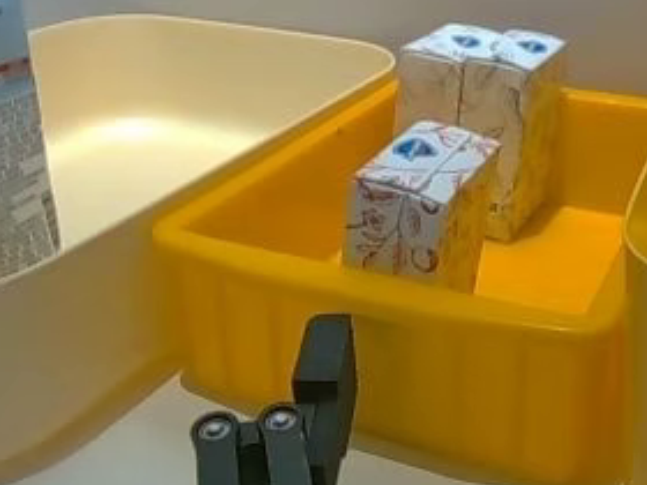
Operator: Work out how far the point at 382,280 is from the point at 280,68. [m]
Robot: 0.313
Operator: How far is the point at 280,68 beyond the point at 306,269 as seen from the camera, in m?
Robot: 0.269
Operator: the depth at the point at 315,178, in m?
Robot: 0.443
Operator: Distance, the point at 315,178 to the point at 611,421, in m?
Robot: 0.194
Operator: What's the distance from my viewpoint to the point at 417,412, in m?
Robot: 0.332
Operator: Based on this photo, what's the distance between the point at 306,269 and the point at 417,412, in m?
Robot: 0.065
